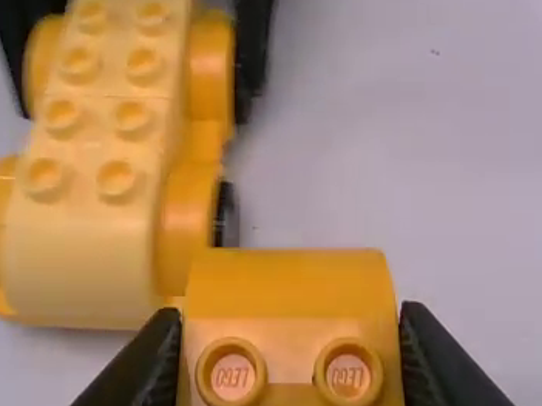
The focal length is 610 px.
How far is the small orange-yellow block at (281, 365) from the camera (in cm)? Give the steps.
Actual size ≈ 3.1 cm
Opposite edges: (181, 365), (399, 365)
Size in pixels = 399 - 181 = 218 px
Distance from the camera = focal length · actual size / size in pixels = 610 · 3.1 / 218 = 8.7 cm
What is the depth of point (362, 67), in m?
0.197
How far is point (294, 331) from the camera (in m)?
0.087
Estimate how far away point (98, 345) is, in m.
0.151
